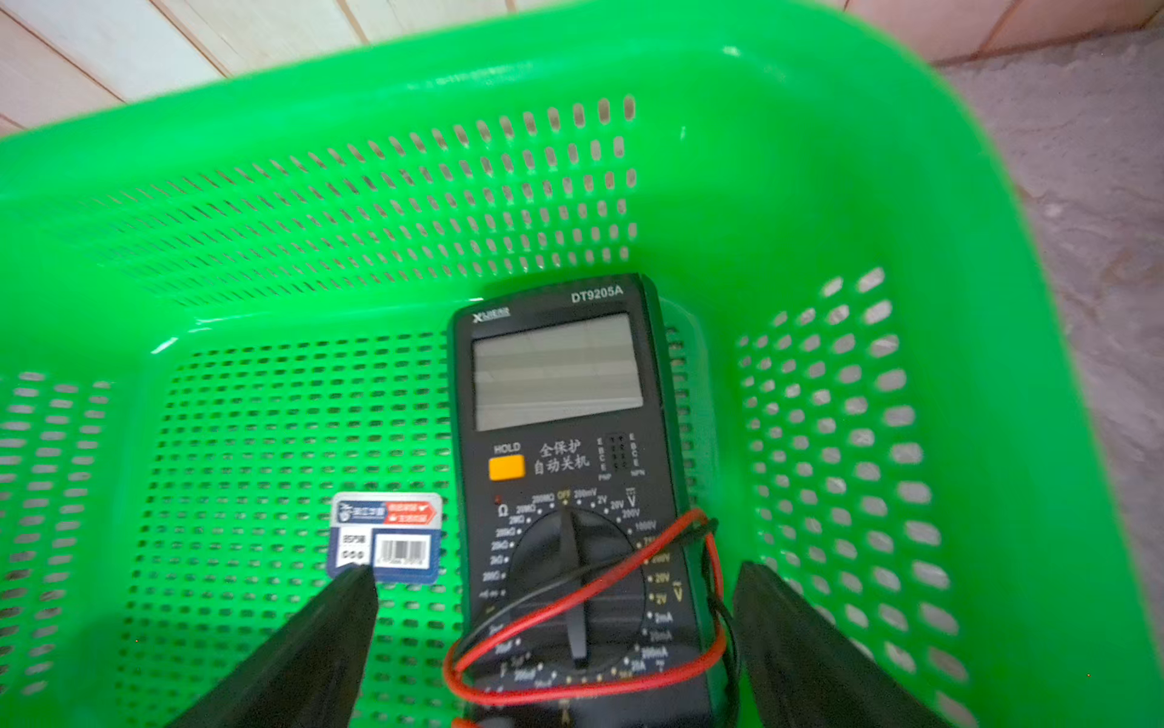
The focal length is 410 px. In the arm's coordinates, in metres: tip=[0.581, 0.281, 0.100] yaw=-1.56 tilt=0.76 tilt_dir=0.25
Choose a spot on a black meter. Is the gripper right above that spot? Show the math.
Black meter: pixel (567, 431)
Where the gripper would land: (585, 563)
Gap right in the picture: about -0.007 m
Gap up in the picture: about 0.039 m
Picture right, in the arm's axes = (cos(yaw), sin(yaw)) = (cos(-1.56), sin(-1.56)) = (0.011, -1.000)
Picture up, in the arm's axes = (-sin(yaw), cos(yaw)) = (1.000, 0.011)
Move = gap right * picture right + gap up * picture up = -0.007 * (0.011, -1.000) + 0.039 * (1.000, 0.011) = (0.039, 0.007) m
Target = tip + move = (0.581, 0.281) + (0.039, 0.007) = (0.620, 0.288) m
Length of the move = sqrt(0.039^2 + 0.007^2) = 0.040 m
Lined up (within 0.02 m)? 0.040 >= 0.02, so no
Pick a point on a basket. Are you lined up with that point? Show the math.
Basket: pixel (252, 233)
Where the gripper would land: (585, 563)
Gap right in the picture: about -0.133 m
Gap up in the picture: about 0.113 m
Picture right, in the arm's axes = (cos(yaw), sin(yaw)) = (cos(-1.56), sin(-1.56)) = (0.011, -1.000)
Picture up, in the arm's axes = (-sin(yaw), cos(yaw)) = (1.000, 0.011)
Move = gap right * picture right + gap up * picture up = -0.133 * (0.011, -1.000) + 0.113 * (1.000, 0.011) = (0.112, 0.134) m
Target = tip + move = (0.581, 0.281) + (0.112, 0.134) = (0.693, 0.415) m
Length of the move = sqrt(0.112^2 + 0.134^2) = 0.175 m
Lined up (within 0.02 m)? 0.175 >= 0.02, so no
